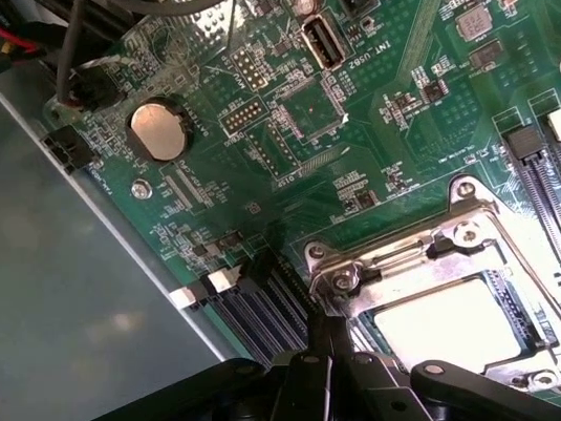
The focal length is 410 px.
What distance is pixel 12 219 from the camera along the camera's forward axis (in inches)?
5.34

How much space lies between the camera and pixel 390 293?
0.147 meters

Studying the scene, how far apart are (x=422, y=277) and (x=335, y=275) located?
31 mm

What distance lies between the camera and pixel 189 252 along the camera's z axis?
0.171 meters

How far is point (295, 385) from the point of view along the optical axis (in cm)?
9.4

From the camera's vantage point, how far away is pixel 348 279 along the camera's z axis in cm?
14.9

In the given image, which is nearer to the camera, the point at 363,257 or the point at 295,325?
the point at 363,257

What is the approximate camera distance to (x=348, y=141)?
132mm

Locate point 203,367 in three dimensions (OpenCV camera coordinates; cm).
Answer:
(-3.2, 6.7, 17.8)

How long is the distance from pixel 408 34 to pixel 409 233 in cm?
6.4

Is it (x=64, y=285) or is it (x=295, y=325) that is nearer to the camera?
(x=64, y=285)

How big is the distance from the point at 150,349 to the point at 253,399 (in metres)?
0.074

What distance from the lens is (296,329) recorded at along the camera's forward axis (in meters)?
0.172

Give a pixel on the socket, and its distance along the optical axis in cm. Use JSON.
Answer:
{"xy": [454, 258], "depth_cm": 13.4}

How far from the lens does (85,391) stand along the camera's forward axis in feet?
0.447

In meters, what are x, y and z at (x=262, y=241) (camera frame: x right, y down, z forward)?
(-0.007, 0.012, 0.160)

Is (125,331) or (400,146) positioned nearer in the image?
(400,146)

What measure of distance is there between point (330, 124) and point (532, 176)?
0.063m
